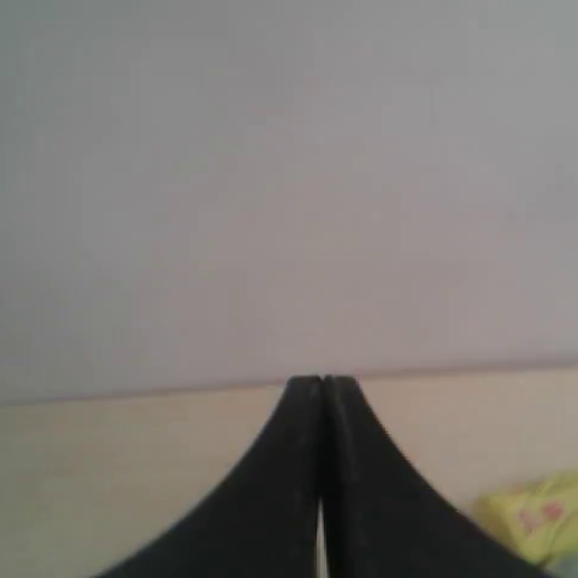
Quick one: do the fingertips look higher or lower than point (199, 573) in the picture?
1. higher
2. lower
1
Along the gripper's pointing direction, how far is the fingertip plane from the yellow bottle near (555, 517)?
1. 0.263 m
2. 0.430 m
1
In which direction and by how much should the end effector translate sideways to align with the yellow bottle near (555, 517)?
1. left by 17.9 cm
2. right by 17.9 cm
2
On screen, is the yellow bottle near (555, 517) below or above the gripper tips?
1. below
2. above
1
